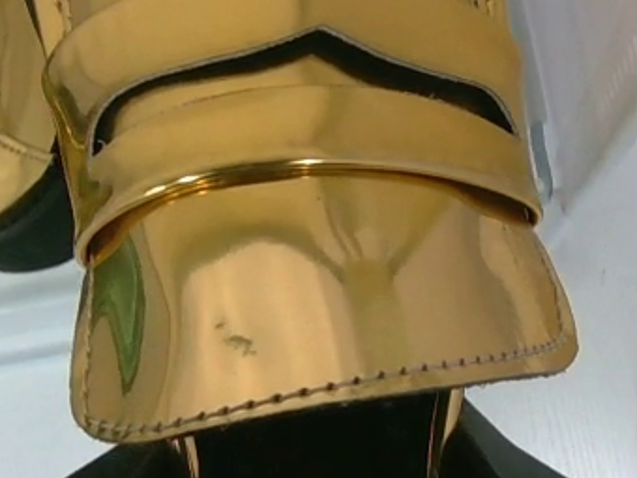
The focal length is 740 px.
Operator: How far does the camera sit from the spot at pixel (250,287), in cm? Reply in plain English.
Robot: It's about 8.7cm away.
Operator: Checking: how far is the spot at pixel (405,23) from the spot at pixel (98,248), in cm? Reply in plain English.
Robot: approx 5.2cm
Operator: How far from the camera would you say the spot at pixel (8,426) is, in cm? Reply in plain English.
Robot: That's 40.5cm.
Operator: How far away from the viewer does the spot at pixel (405,23) sit, in cm? Reply in plain English.
Robot: Approximately 10.4cm.
Operator: How far from the camera would you say the spot at pixel (566,332) is, in cm? Reply in plain English.
Robot: The spot at pixel (566,332) sits about 9.7cm away.
Operator: Taking depth into account, what's the distance between the spot at pixel (167,224) and the spot at pixel (8,426), in cm? Reply in plain English.
Robot: I'd say 36.5cm.
Operator: How far does the spot at pixel (184,12) lie from the point of view of this shot, in cm? Reply in plain English.
Robot: 10.2cm or so.
